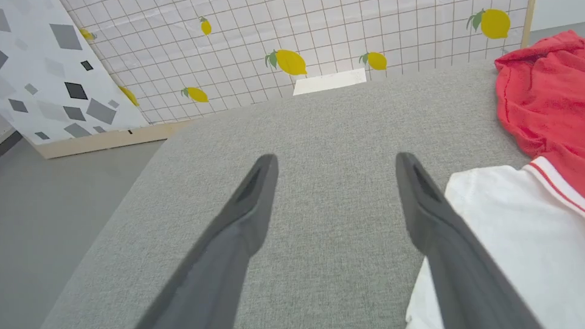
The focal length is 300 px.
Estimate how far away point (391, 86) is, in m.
0.377
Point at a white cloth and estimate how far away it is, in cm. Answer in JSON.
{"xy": [520, 249], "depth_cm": 17.9}
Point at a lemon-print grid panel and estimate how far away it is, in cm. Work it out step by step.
Position in the image: (326, 13)
Edges: (83, 27), (525, 27)
Span in the image = 525 − 83 = 442 px
True span ≈ 126.8 cm
Depth = focal length × true span ÷ span in the image = 300 × 126.8 ÷ 442 = 86.1 cm
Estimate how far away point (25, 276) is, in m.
0.790
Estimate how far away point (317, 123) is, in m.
0.340
